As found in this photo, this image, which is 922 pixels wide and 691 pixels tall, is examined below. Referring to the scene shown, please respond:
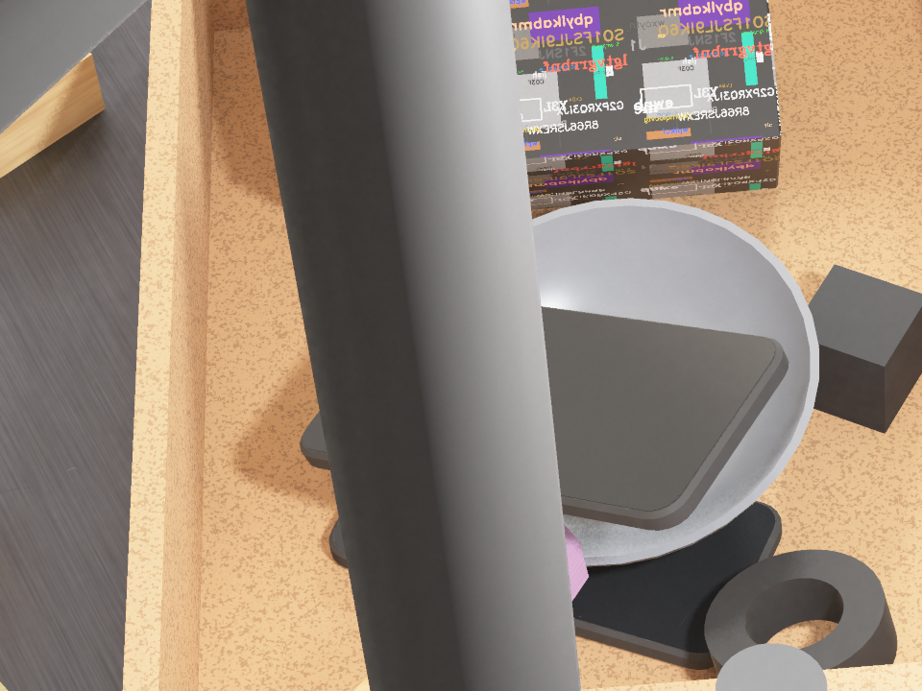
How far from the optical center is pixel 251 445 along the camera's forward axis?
119.6 cm

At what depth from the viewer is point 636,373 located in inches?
42.59

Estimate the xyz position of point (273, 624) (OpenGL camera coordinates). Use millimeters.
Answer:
(-62, -92, -1144)

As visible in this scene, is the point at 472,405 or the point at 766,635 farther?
the point at 766,635

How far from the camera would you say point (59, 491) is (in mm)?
1195

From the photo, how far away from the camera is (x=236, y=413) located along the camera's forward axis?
1.21 m

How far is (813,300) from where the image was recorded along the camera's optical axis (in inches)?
46.01

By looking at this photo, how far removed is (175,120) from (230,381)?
9.4 cm

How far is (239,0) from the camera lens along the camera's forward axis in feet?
4.35

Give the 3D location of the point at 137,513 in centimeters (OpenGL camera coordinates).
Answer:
(-10.2, -5.3, -108.7)

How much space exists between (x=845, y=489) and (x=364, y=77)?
640 mm

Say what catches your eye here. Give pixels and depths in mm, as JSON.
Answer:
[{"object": "cube", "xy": [865, 346], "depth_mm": 1153}]

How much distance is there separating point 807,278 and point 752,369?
0.17 m

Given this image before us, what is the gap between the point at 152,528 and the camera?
108.3 cm

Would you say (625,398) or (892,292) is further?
(892,292)

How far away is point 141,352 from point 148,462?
1.86 inches

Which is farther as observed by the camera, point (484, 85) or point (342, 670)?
point (342, 670)

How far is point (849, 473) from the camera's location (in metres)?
1.16
